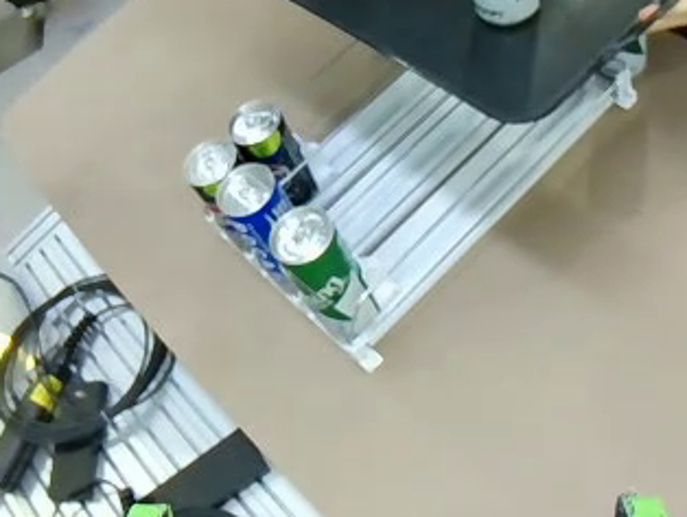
(1) Check: the point at (313, 44) nearer than 2 metres to camera? Return a boolean.
Solution: true
(2) What's the depth to the point at (624, 441), in m?
Solution: Approximately 0.585 metres.
(3) Looking at this photo, what's the depth of the point at (252, 323), in m?
Solution: Roughly 0.755 metres from the viewpoint.
(4) Work out whether the point at (73, 174) or the point at (458, 307) is the more distant one.
Solution: The point at (73, 174) is the more distant one.
(5) The point at (112, 268) — depth, in m?
Solution: About 0.851 metres from the camera.
(6) Depth of the point at (268, 515) from the viewer, in m?
Solution: Estimated at 0.808 metres.
